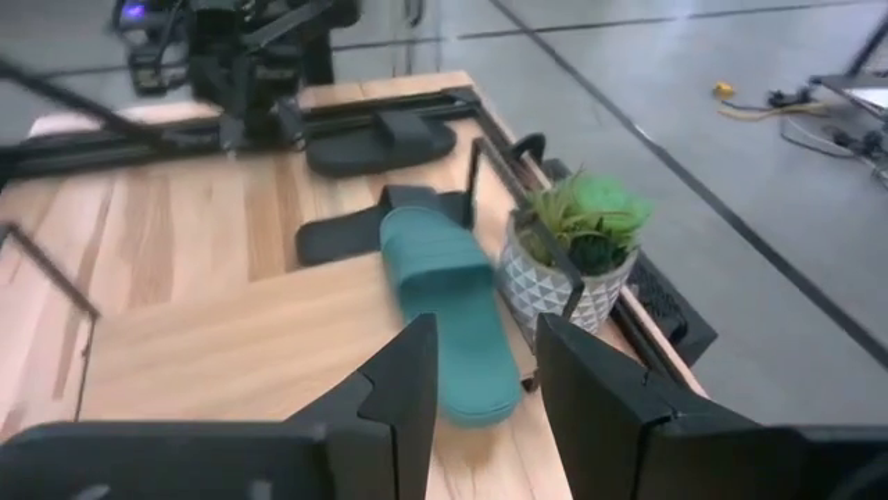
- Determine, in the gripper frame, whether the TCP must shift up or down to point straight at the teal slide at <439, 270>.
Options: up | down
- down
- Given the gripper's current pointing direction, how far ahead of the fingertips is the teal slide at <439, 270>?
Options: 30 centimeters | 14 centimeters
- 30 centimeters
